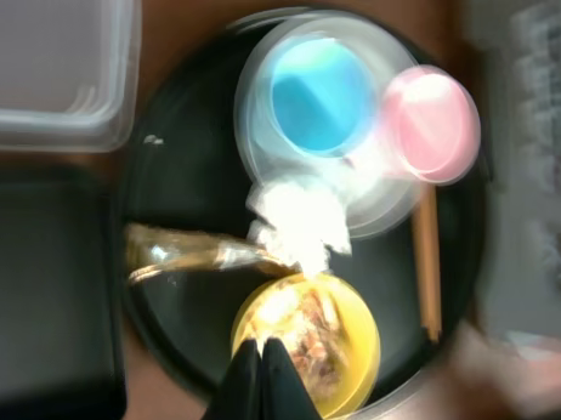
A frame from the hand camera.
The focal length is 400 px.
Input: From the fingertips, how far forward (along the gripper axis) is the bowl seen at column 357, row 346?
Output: 16.7 cm
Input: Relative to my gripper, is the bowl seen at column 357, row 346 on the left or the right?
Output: right
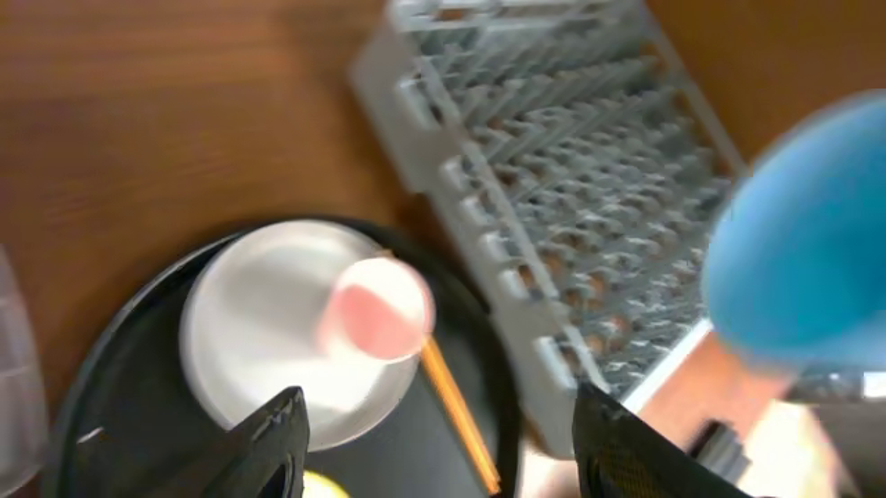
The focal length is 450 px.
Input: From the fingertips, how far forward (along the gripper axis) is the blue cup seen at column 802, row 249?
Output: 4.7 cm
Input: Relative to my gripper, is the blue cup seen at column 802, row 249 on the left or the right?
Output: right
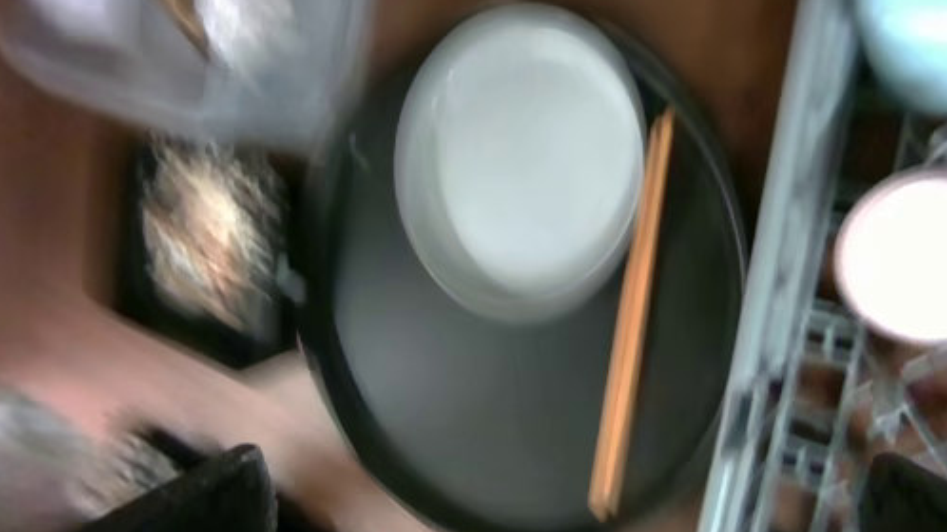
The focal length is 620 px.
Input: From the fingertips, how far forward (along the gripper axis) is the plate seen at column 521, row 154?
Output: 33.4 cm
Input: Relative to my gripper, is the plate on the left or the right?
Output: left
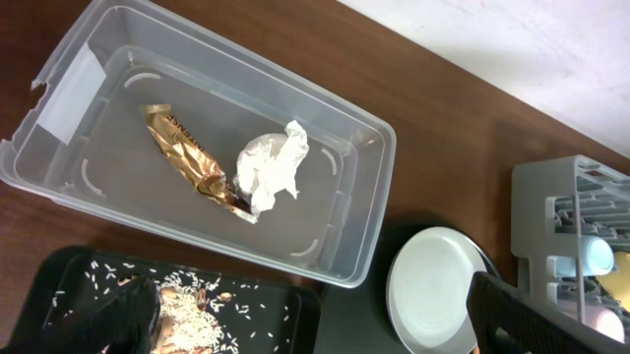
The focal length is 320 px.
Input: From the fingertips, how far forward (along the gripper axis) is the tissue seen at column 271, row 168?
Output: 25.6 cm
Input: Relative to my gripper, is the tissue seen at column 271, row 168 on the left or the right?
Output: left
